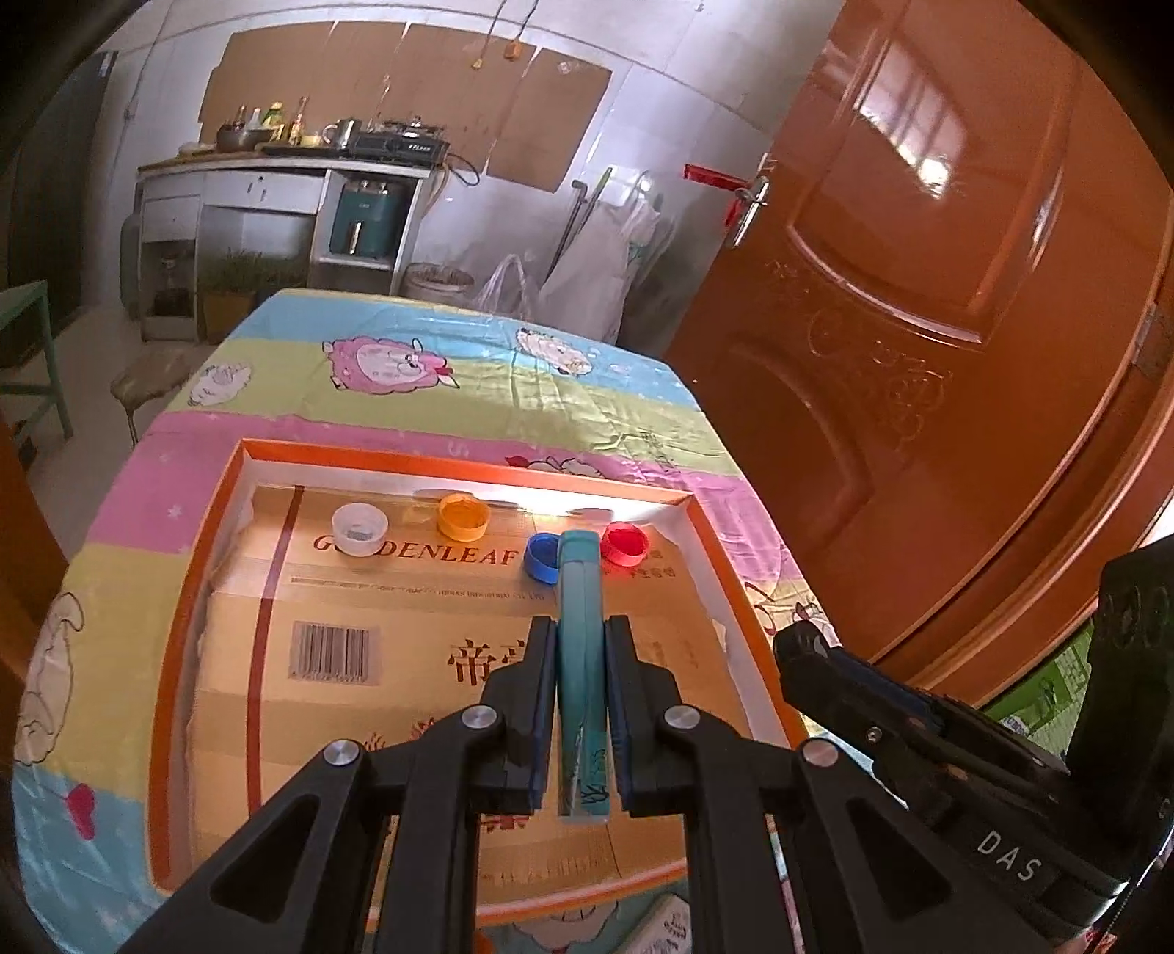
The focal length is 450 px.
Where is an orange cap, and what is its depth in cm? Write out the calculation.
Position in the image: (462, 516)
Edges: (436, 513), (489, 522)
Span in pixels = sqrt((489 - 436)^2 + (522 - 513)^2) = 54 px
Real span ≈ 3.1 cm
Depth = focal length * real span / span in pixels = 450 * 3.1 / 54 = 25.8 cm
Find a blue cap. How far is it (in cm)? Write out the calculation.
Position in the image: (543, 556)
Edges: (539, 583), (543, 532)
Span in pixels = sqrt((543 - 539)^2 + (583 - 532)^2) = 51 px
Real span ≈ 3.0 cm
Depth = focal length * real span / span in pixels = 450 * 3.0 / 51 = 26.5 cm
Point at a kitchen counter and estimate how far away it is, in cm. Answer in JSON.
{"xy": [279, 184], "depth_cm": 90.2}
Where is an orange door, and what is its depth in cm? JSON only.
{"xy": [917, 294], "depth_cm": 45.1}
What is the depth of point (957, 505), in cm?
41.5
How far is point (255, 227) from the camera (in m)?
1.163
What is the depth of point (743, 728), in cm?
22.7
